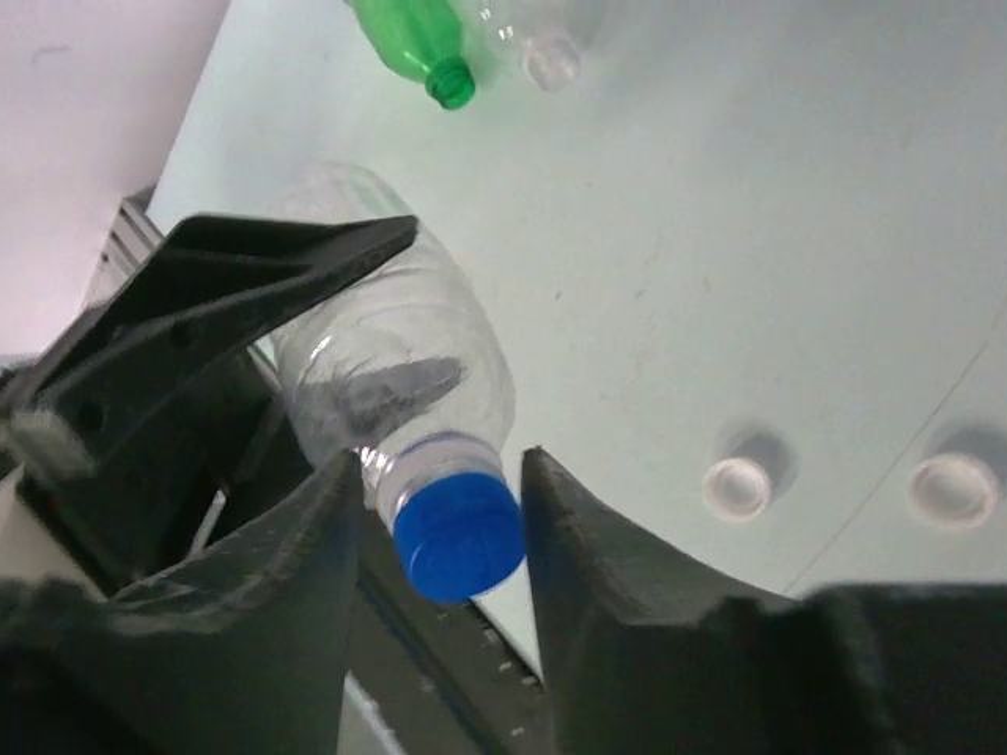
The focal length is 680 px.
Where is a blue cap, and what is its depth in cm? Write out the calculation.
Pixel: (458, 535)
Opposite edges: (433, 482), (487, 590)
Span in the image = √((487 − 433)² + (590 − 482)²) = 121 px
Physical span ≈ 2.8 cm
Distance = focal length × physical span / span in the image = 680 × 2.8 / 121 = 15.7 cm
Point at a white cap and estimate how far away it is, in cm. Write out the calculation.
Pixel: (954, 491)
Opposite edges: (954, 453), (954, 530)
Span in the image = 530 − 453 = 77 px
Physical span ≈ 3.3 cm
Distance = focal length × physical span / span in the image = 680 × 3.3 / 77 = 29.1 cm
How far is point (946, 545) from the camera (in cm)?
29.2
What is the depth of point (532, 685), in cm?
41.2
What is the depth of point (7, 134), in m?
0.64
